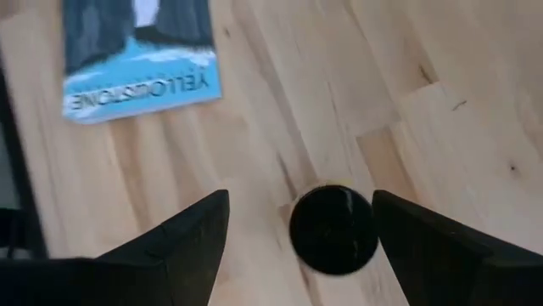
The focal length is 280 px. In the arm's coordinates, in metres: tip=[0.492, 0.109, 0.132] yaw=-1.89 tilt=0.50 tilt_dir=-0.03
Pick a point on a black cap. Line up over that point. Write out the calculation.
Black cap: at (333, 229)
Going straight down, the gripper lands at: (307, 198)
Gap right in the image ≈ 0.012 m
Gap up in the image ≈ -0.015 m
Image right, in the arm's axes = (cos(yaw), sin(yaw)) = (cos(-1.89), sin(-1.89)) = (-0.314, -0.949)
Image up, in the arm's axes = (-sin(yaw), cos(yaw)) = (0.949, -0.314)
Move = gap right × image right + gap up × image up = 0.012 × (-0.314, -0.949) + (-0.015) × (0.949, -0.314) = (-0.018, -0.007) m
Goal = tip + move = (0.492, 0.109) + (-0.018, -0.007) = (0.474, 0.102) m
Length of the move = √((-0.018)² + (-0.007)²) = 0.019 m
Lined up before moving (within 0.02 m)? 0.019 < 0.02, so yes
